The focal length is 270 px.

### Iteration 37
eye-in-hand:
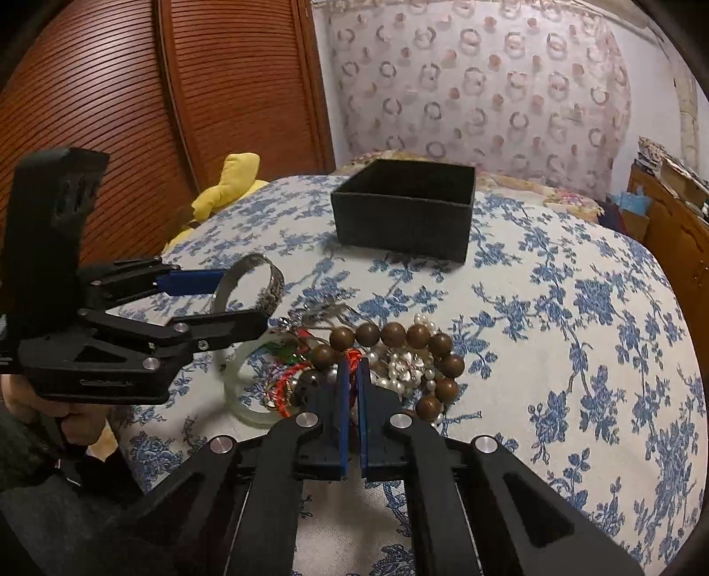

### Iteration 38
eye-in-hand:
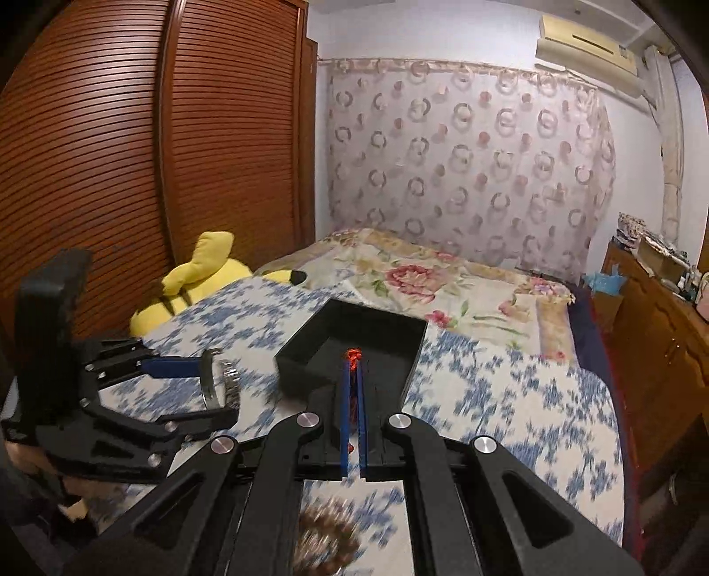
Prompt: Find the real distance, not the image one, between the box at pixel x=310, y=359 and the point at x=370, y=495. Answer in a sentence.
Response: It comes to 7.0 inches.

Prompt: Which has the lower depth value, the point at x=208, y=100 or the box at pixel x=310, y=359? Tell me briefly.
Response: The box at pixel x=310, y=359.

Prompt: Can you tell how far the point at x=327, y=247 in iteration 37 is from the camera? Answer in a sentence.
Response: The camera is 10.9 inches from the point at x=327, y=247 in iteration 37.

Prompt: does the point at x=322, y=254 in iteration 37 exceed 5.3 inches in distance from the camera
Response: Yep

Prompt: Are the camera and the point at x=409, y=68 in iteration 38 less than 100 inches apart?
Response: Yep

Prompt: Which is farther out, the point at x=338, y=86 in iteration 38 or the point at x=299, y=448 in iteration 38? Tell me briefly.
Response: Looks like the point at x=338, y=86 in iteration 38.

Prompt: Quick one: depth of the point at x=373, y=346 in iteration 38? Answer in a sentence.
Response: The point at x=373, y=346 in iteration 38 sits about 13.8 inches away.

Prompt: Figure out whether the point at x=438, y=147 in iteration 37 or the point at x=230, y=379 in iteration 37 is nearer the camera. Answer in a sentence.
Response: The point at x=230, y=379 in iteration 37 sits closer.

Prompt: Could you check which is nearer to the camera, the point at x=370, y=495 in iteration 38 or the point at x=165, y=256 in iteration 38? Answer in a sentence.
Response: The point at x=370, y=495 in iteration 38 is the nearer one.

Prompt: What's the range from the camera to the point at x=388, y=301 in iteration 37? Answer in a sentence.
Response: The point at x=388, y=301 in iteration 37 sits about 8.2 inches away.

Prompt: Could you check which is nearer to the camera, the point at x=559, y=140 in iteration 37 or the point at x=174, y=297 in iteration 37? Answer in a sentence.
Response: The closer one is the point at x=174, y=297 in iteration 37.

